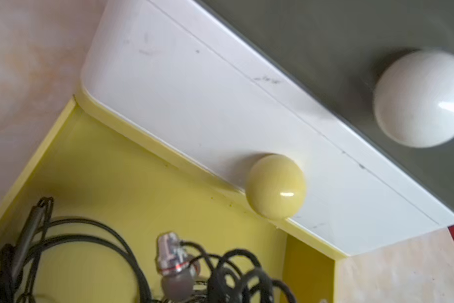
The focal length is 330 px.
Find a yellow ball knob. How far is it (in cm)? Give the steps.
Pixel: (275, 187)
Edges: (261, 215), (290, 158)
Apparent size = sqrt((290 - 261)**2 + (215 - 158)**2) = 64 px
Actual size ~ 2.8 cm
Depth = focal length * actual size / apparent size = 330 * 2.8 / 64 = 14.4 cm
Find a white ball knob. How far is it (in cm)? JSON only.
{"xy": [426, 89], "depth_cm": 10.0}
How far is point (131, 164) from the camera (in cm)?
23.1
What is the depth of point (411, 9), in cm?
9.9
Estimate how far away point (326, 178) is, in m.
0.163
